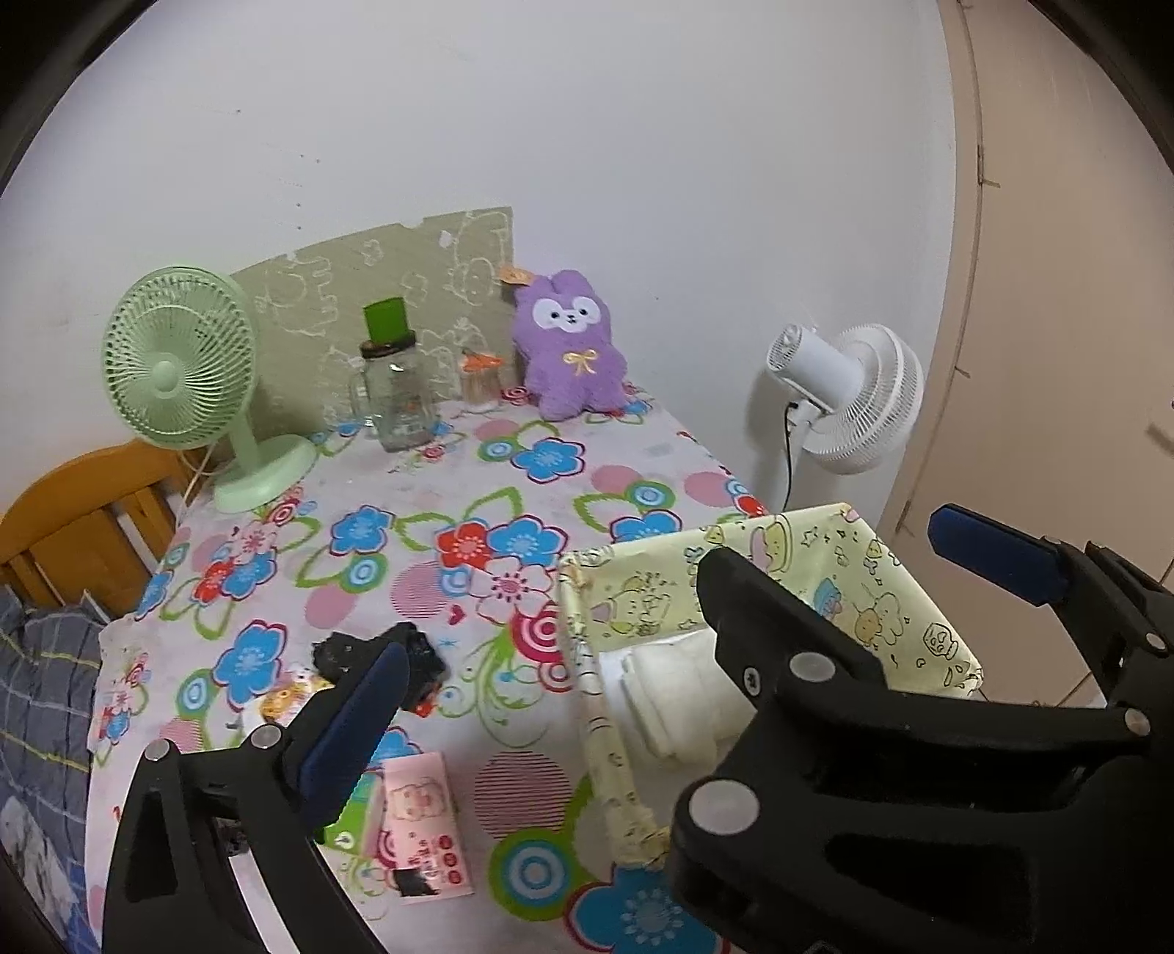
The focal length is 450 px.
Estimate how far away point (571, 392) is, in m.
0.560
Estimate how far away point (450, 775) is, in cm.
23.1
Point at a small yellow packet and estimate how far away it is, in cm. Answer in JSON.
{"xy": [287, 698], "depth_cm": 22.5}
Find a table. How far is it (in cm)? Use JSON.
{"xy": [456, 500], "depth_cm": 44.8}
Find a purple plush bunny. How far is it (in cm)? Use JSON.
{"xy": [569, 346], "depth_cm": 55.0}
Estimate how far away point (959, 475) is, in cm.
88.5
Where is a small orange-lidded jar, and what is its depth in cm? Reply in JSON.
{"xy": [481, 379], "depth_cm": 57.7}
